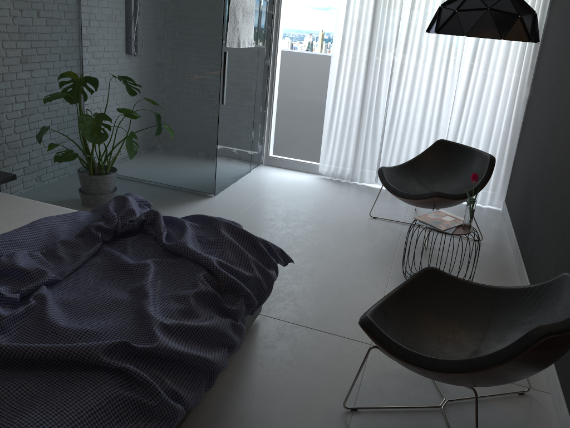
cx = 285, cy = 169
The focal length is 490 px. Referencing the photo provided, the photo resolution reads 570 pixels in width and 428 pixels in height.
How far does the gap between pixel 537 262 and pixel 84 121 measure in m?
3.09

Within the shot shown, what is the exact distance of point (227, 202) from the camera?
14.1ft

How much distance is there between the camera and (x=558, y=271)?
2.59 meters

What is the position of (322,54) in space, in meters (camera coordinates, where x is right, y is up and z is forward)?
(0.38, 1.18, 5.04)

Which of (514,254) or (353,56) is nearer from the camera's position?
(514,254)

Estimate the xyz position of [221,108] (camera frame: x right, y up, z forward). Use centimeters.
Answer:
(-54, 53, 422)

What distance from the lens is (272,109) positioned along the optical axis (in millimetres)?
5313

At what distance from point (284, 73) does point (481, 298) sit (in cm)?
346

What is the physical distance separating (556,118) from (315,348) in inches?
85.6

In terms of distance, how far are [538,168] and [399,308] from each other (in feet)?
6.15

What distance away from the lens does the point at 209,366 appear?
1697mm

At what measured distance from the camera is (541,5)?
4.23 m

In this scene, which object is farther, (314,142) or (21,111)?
(314,142)

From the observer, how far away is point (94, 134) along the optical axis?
3.39 metres

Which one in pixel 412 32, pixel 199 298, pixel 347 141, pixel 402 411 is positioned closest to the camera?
pixel 199 298

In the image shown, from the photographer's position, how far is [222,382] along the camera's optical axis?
220 centimetres

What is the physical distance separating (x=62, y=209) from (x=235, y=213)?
1560 mm

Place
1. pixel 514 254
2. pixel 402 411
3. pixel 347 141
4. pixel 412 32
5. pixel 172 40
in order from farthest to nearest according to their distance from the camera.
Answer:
pixel 347 141 > pixel 412 32 > pixel 172 40 > pixel 514 254 > pixel 402 411

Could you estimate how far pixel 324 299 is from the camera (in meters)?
2.93

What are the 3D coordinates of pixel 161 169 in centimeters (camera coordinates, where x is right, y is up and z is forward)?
(-114, 1, 451)

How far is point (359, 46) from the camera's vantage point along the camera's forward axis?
15.8 feet

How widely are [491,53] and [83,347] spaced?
13.6 ft
